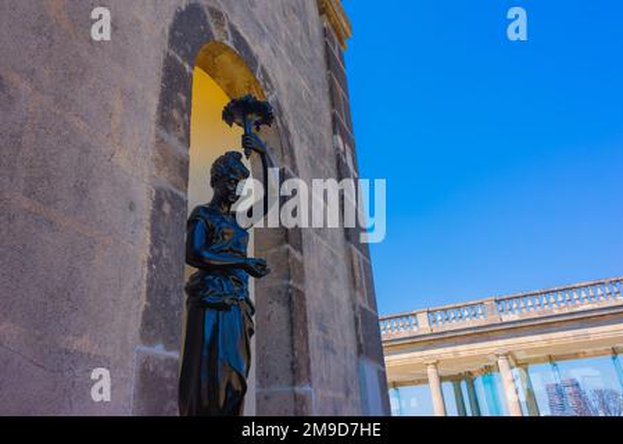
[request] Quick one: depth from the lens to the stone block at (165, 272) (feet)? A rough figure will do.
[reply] roughly 10 feet
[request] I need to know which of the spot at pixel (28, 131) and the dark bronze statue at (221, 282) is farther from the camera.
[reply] the dark bronze statue at (221, 282)
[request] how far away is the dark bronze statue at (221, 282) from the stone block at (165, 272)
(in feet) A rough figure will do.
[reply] roughly 1 foot
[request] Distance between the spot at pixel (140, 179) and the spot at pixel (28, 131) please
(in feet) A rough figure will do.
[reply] roughly 2 feet
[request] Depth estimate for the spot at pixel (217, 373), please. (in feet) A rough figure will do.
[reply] roughly 10 feet
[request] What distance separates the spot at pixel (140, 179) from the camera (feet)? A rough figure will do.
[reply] roughly 10 feet
